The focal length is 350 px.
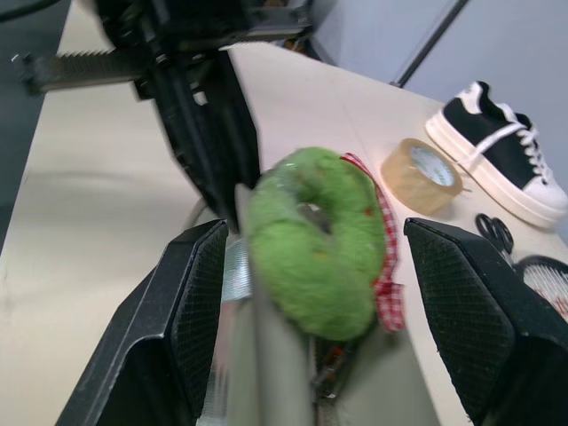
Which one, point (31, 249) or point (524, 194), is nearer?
point (31, 249)

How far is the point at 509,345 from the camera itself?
0.188 ft

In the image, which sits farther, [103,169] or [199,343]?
[103,169]

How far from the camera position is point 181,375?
6.2 centimetres

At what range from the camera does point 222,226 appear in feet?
0.31

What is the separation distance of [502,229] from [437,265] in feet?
1.59

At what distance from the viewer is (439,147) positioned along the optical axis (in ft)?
1.94

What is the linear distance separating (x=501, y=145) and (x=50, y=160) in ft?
1.90

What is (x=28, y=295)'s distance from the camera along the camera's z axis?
225mm

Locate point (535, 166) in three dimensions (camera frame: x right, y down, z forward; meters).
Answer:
(0.380, -0.068, 0.515)

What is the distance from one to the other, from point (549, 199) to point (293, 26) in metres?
0.55

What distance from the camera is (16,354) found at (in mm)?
202

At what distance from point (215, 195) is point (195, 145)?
21 millimetres

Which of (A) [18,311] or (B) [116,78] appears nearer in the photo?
(B) [116,78]

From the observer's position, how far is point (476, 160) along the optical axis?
0.56 m

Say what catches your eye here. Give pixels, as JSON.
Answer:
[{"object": "green plush keychain", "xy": [315, 240]}]

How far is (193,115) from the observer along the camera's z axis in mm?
140

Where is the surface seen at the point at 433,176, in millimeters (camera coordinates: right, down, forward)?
(192, -45, 436)
